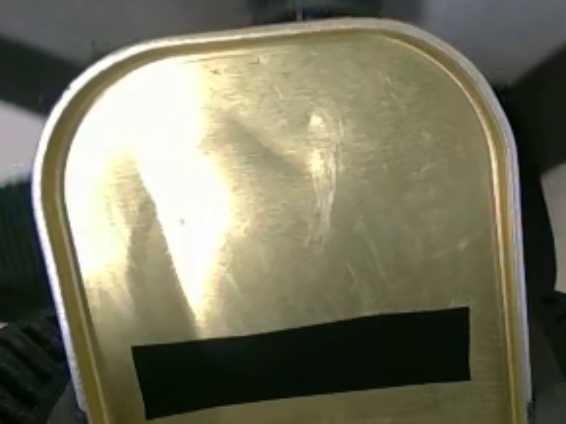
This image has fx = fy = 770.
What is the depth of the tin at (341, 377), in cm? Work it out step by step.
Actual size ≈ 5.5 cm
Endpoints: (76, 393), (526, 366)
Size in pixels = √((526 − 76)² + (393 − 366)²) = 451 px
Depth = focal length × actual size ÷ size in pixels = 770 × 5.5 ÷ 451 = 9.4 cm
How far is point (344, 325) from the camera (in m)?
0.093
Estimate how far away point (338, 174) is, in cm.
9.1
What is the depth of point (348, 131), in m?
0.091
